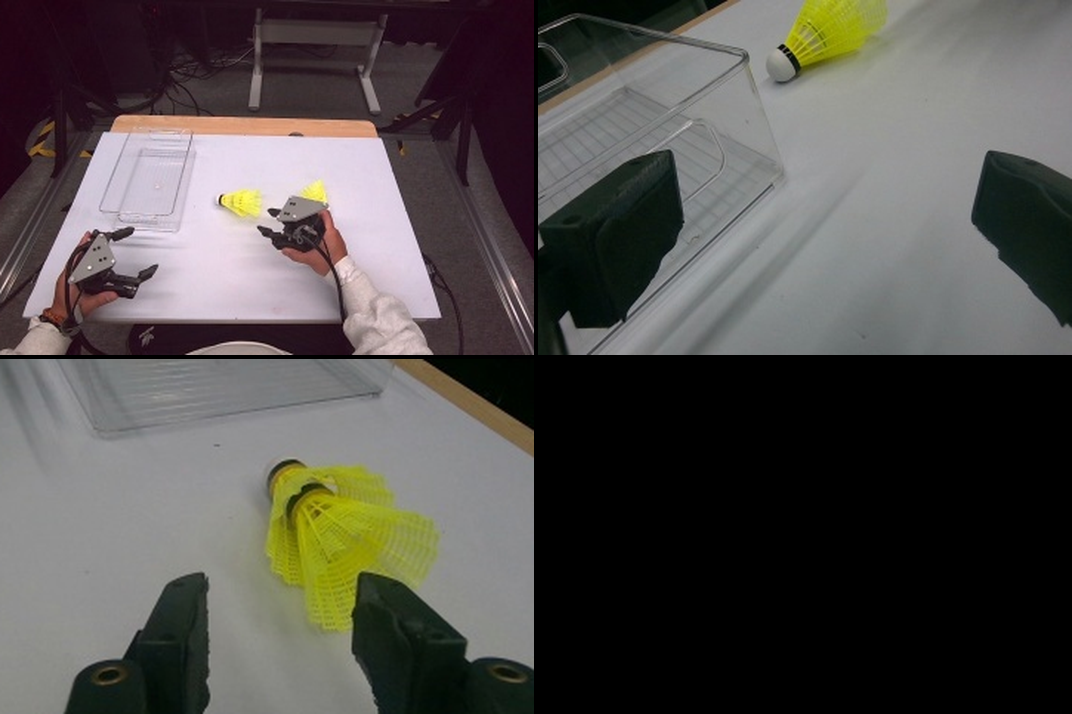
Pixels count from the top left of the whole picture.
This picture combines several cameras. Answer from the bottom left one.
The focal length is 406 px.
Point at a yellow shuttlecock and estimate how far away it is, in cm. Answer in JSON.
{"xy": [337, 536], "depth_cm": 19.1}
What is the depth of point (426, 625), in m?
0.076
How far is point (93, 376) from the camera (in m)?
0.301
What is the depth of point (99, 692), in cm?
6.3
